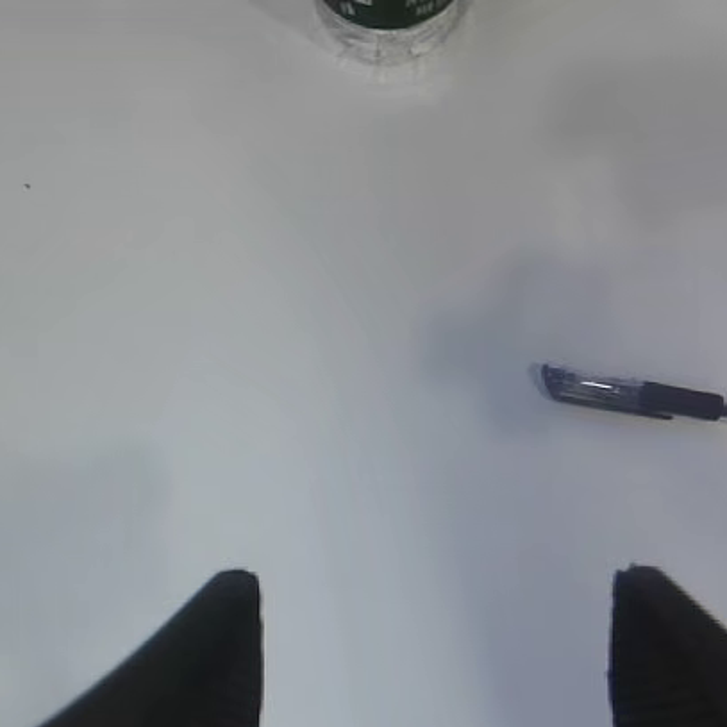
Operator: Robot, how far are your fingertips from the bottle?
Robot: 11.0 inches
Operator: Which way is the pen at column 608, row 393 from the fingertips, left or right, and how far?
Robot: Right: 2.6 inches
Operator: Along the gripper's pointing direction, would the pen lie beyond a 3 inches advance?
Robot: Yes
